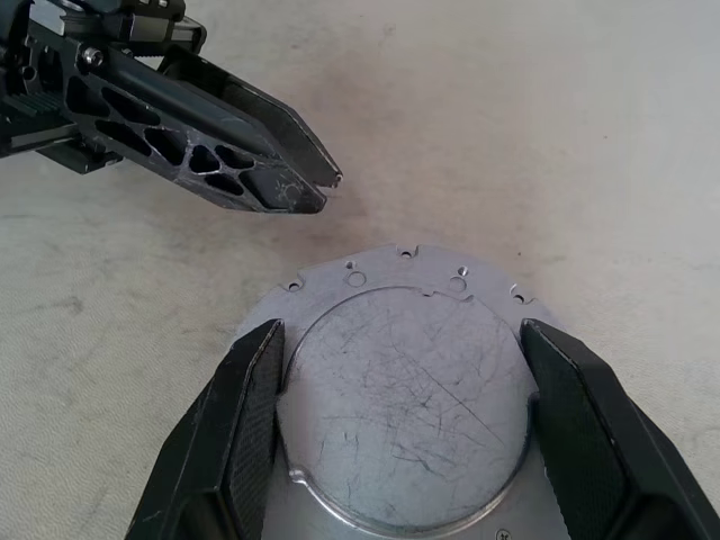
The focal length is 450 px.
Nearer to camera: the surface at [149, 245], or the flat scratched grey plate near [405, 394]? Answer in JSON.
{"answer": "flat scratched grey plate near [405, 394]"}
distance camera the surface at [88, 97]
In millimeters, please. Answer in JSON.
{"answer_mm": 122}
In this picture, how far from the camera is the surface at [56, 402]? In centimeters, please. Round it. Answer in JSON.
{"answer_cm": 12}
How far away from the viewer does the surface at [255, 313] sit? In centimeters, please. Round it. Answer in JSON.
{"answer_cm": 11}
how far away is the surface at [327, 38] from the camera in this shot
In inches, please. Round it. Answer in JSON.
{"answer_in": 10}
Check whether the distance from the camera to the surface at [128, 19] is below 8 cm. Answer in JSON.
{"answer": false}
